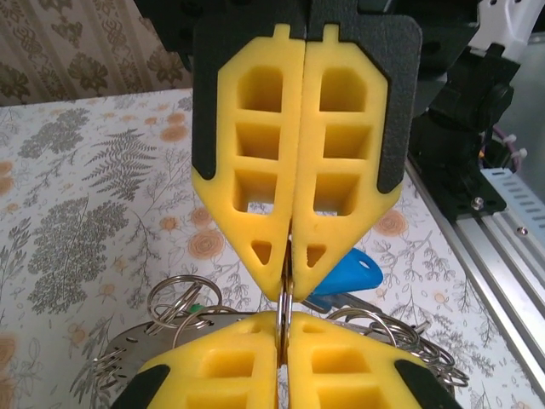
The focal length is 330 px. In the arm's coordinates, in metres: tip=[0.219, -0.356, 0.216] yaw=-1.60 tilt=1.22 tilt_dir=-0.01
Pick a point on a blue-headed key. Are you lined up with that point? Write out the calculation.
Blue-headed key: at (347, 276)
Where the gripper would land if lowered vertically: (281, 326)
Error right in the picture ≈ 0.018 m
Error up in the picture ≈ 0.006 m
Picture right, in the arm's axes = (cos(yaw), sin(yaw)) = (cos(-1.60), sin(-1.60)) = (-0.029, -1.000)
Picture up, in the arm's axes = (-sin(yaw), cos(yaw)) = (1.000, -0.029)
Move = error right × picture right + error up × picture up = 0.018 × (-0.029, -1.000) + 0.006 × (1.000, -0.029) = (0.005, -0.018) m
Goal = tip + move = (0.219, -0.356) + (0.005, -0.018) = (0.224, -0.374) m
Distance to move = √(0.005² + (-0.018)²) = 0.019 m
Lined up (within 0.02 m)? 0.019 < 0.02, so yes
